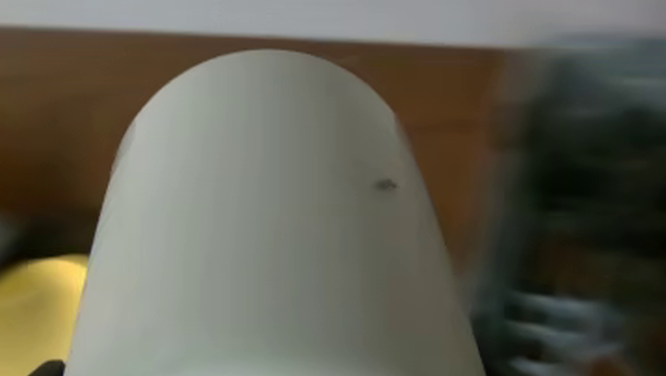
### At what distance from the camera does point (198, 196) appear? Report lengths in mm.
Close to 85 mm.

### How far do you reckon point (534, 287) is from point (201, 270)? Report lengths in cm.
The distance is about 28.1 cm.

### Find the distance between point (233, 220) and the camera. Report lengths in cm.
Somewhere near 8.1 cm.

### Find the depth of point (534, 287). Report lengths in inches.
It's about 12.9 in away.

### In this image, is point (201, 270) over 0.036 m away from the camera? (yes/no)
yes

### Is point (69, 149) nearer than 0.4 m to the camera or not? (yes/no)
no

